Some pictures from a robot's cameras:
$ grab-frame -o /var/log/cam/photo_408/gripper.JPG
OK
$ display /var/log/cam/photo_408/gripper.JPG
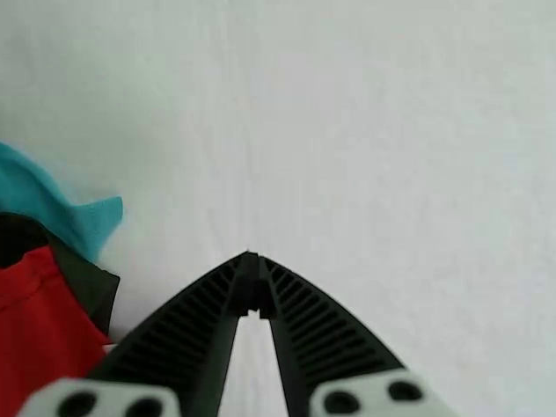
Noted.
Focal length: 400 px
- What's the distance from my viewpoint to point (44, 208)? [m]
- About 0.215 metres
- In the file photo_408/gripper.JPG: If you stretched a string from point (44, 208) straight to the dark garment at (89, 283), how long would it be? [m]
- About 0.047 metres
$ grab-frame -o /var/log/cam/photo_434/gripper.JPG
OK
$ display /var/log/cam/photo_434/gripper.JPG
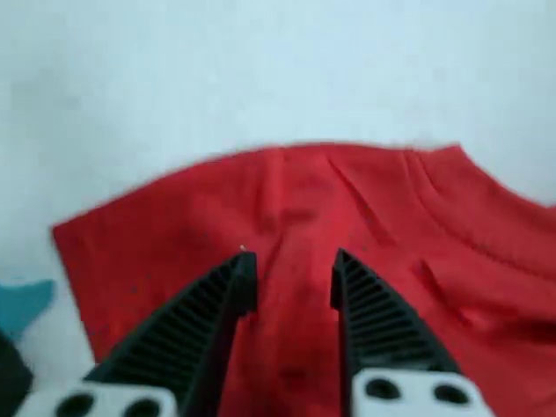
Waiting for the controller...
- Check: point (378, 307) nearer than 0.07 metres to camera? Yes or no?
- No
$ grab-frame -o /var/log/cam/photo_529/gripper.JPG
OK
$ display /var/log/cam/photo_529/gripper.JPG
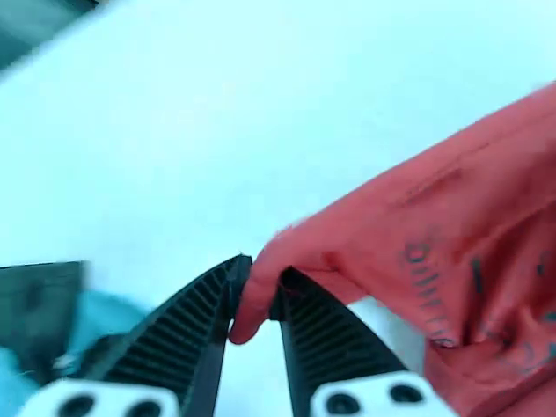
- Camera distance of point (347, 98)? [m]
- About 0.284 metres
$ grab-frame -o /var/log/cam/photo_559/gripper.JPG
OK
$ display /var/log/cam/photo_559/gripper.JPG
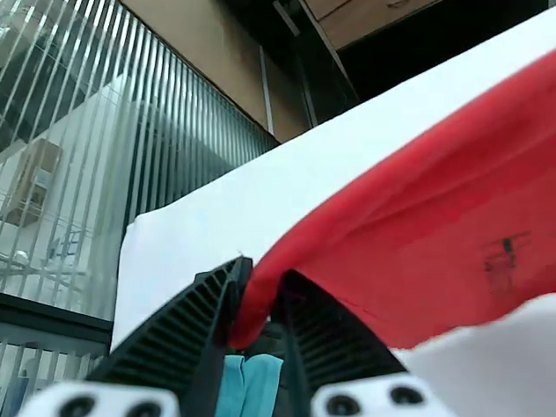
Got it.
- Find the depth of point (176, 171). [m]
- About 1.107 metres
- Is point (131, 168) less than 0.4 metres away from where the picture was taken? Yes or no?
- No
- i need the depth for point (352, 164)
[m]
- About 0.496 metres
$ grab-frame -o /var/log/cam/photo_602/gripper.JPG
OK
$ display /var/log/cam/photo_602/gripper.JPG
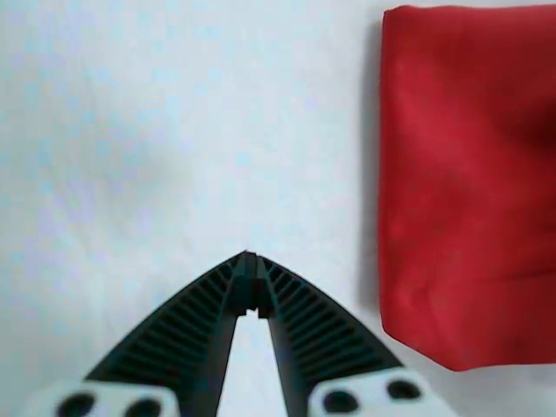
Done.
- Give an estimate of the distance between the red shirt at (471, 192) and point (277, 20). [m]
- About 0.113 metres
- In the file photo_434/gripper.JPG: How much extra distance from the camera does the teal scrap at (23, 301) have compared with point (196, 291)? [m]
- About 0.068 metres
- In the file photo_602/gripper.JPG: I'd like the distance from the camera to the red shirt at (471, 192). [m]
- About 0.177 metres
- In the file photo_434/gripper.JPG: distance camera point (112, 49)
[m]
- About 0.191 metres
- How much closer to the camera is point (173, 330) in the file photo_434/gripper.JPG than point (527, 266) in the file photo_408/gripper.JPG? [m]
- 0.117 metres
